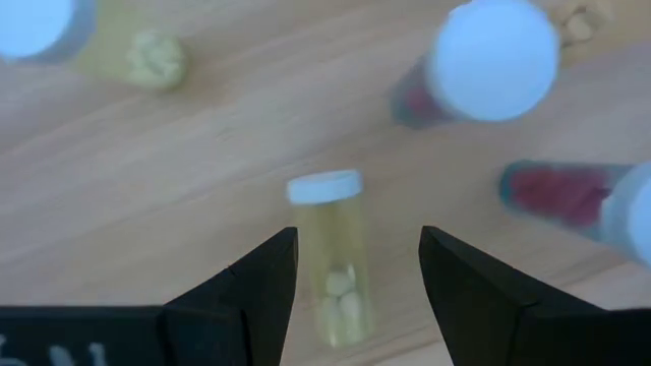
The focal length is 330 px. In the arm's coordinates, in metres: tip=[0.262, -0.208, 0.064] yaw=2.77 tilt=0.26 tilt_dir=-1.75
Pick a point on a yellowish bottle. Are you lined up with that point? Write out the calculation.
Yellowish bottle: pixel (336, 255)
Spot straight below the gripper: (355, 214)
Gap right in the picture ≈ -0.008 m
Gap up in the picture ≈ -0.014 m
Picture right, in the arm's axes = (cos(yaw), sin(yaw)) = (cos(2.77), sin(2.77)) = (-0.932, 0.363)
Picture up, in the arm's axes = (-sin(yaw), cos(yaw)) = (-0.363, -0.932)
Move = gap right * picture right + gap up * picture up = -0.008 * (-0.932, 0.363) + (-0.014) * (-0.363, -0.932) = (0.013, 0.010) m
Goal = tip + move = (0.262, -0.208) + (0.013, 0.010) = (0.275, -0.198) m
Distance to move = sqrt(0.013^2 + 0.010^2) = 0.016 m
Lined up (within 0.02 m)? 0.016 < 0.02, so yes
